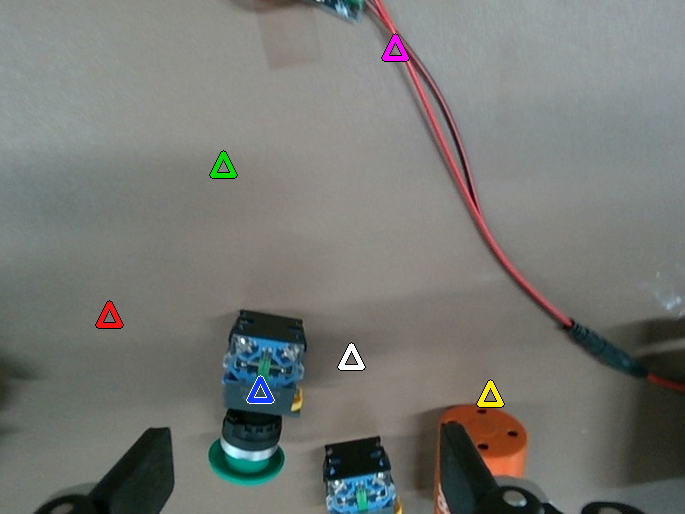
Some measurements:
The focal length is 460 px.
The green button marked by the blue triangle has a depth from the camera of 20.7 cm.
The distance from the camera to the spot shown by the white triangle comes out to 24.0 cm.
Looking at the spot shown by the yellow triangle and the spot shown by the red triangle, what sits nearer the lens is the spot shown by the red triangle.
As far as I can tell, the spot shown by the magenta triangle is 19.8 cm from the camera.
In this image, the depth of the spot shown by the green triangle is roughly 20.4 cm.
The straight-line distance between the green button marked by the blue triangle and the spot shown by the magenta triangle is 16.4 cm.
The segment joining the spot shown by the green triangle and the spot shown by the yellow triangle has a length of 18.9 cm.
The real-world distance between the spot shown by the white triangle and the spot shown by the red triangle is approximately 12.3 cm.
